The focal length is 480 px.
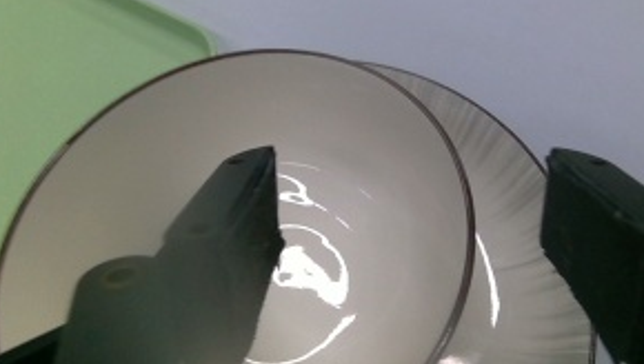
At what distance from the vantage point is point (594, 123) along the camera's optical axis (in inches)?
8.23

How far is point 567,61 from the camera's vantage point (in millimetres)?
229

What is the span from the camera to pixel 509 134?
0.179 meters

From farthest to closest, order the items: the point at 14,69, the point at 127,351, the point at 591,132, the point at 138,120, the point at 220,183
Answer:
the point at 14,69
the point at 591,132
the point at 138,120
the point at 220,183
the point at 127,351

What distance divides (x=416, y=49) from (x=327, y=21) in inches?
2.09

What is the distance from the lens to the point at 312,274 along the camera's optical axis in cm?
17.8

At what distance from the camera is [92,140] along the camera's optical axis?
0.147 m

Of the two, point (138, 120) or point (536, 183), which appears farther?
point (536, 183)

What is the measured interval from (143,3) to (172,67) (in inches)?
1.86

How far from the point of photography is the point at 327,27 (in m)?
0.258

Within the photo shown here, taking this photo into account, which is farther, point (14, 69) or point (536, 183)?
point (14, 69)

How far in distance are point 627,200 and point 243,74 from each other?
113 millimetres

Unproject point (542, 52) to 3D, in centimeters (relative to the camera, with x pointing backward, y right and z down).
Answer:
(-23.4, 11.3, -6.6)

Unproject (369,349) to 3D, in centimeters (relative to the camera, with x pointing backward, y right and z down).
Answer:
(-15.9, 1.6, 5.4)

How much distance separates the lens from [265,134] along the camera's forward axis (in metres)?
0.160

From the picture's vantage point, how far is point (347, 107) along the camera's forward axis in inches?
5.80

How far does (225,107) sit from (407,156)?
2.36 inches

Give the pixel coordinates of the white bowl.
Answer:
(376, 209)
